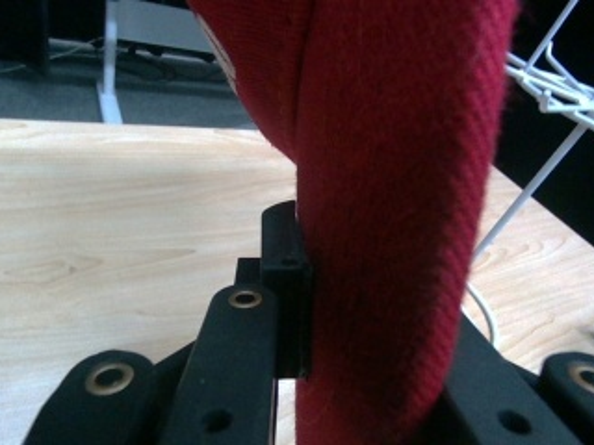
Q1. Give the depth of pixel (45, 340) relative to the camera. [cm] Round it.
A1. Close to 23 centimeters.

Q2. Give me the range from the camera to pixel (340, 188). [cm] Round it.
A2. Somewhere near 7 centimeters.

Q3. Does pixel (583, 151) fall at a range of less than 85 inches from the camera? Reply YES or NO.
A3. YES.

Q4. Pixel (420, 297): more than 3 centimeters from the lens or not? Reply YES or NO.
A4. YES.

